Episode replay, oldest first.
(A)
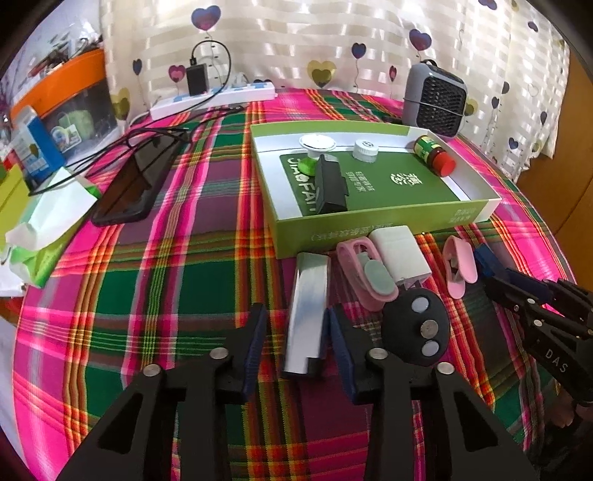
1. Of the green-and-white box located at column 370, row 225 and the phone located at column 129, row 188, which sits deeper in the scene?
the phone
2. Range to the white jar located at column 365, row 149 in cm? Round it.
around 21 cm
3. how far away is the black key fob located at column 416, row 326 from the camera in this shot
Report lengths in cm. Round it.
around 11 cm
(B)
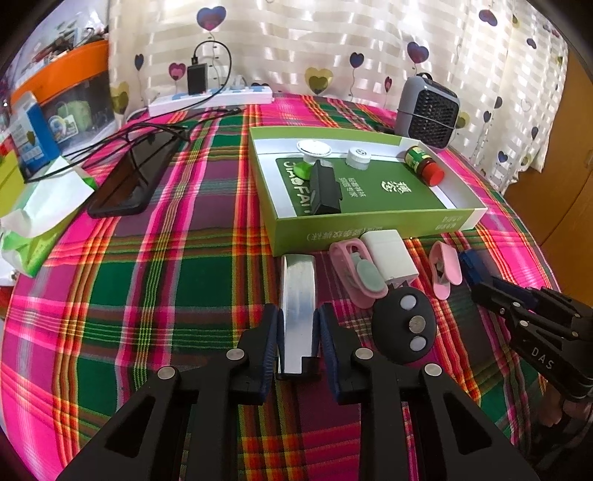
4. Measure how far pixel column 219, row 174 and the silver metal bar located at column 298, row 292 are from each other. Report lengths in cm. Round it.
around 15 cm
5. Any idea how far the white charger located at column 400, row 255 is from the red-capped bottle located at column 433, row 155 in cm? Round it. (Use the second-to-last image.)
around 18 cm
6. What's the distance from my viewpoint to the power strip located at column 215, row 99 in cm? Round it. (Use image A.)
around 35 cm
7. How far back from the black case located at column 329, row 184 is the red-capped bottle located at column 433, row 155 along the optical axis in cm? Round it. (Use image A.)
around 6 cm
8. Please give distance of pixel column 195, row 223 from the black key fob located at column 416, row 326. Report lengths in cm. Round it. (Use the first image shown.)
around 17 cm
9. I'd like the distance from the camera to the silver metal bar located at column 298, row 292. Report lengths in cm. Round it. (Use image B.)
around 13 cm
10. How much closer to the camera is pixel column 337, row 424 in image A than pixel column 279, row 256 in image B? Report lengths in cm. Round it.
7 cm
